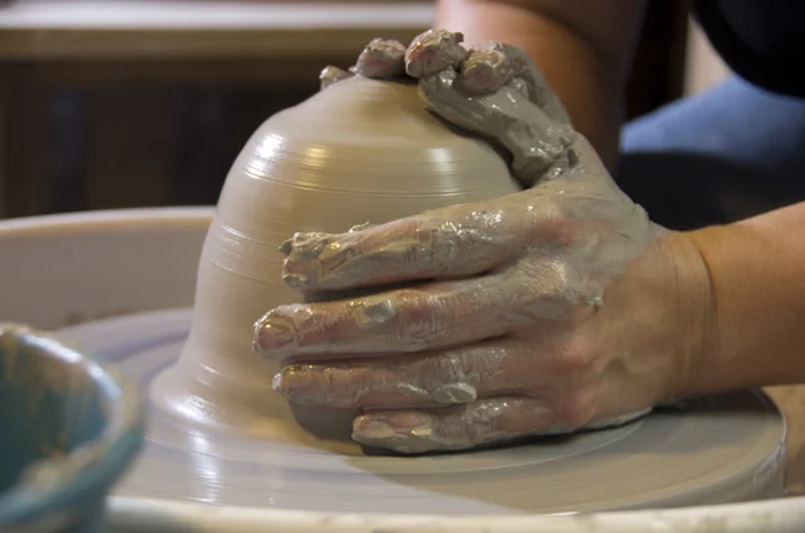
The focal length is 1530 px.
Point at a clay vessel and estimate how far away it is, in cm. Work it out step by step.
Location: (298, 195)
Edge pixels: (180, 415), (413, 85)
Apparent size = √((413 - 180)² + (415 - 85)²) = 404 px
Actual size ≈ 17.0 cm
Depth = focal length × actual size / apparent size = 1530 × 17.0 / 404 = 64.4 cm
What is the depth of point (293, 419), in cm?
62.9
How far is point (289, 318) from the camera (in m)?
0.601
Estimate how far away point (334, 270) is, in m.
0.597
